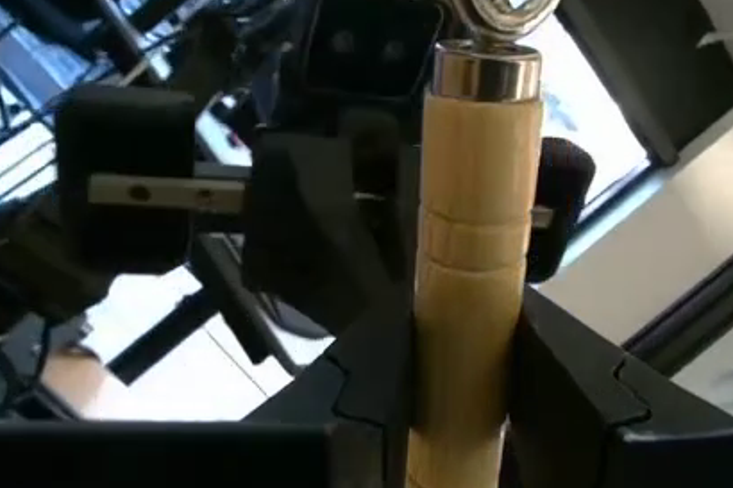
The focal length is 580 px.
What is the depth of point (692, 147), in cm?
337.6
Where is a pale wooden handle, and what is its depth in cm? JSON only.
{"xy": [480, 136], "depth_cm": 8.1}
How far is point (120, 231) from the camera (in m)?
0.180
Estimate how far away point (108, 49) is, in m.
1.109
